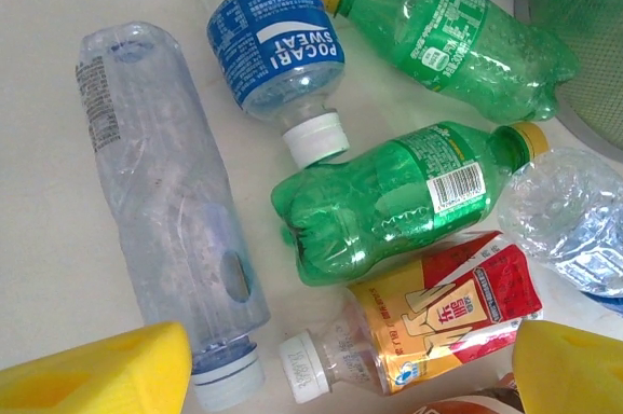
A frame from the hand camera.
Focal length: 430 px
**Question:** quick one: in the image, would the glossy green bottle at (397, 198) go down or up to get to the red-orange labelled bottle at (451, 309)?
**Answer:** Down

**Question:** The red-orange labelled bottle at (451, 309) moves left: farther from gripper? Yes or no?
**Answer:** No

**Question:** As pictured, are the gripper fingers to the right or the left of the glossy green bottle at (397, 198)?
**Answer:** Left

